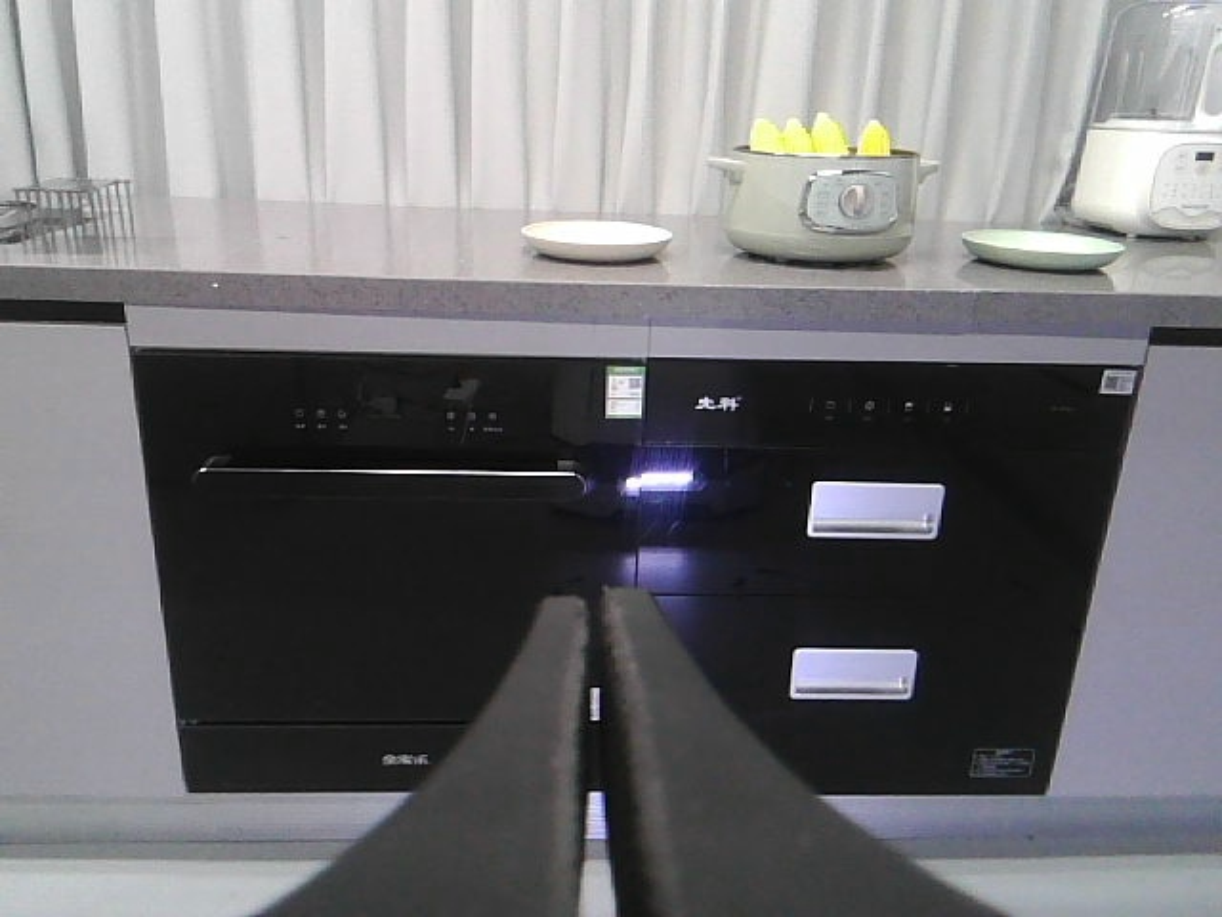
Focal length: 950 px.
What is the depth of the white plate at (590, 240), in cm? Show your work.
True span ≈ 17.4 cm
Opposite edges: (527, 240), (669, 240)
Span in the image = 669 - 527 = 142 px
Distance = focal length * true span / span in the image = 950 * 17.4 / 142 = 116.4 cm
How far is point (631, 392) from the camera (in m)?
1.106
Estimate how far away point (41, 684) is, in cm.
120.3
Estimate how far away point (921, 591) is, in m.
1.209
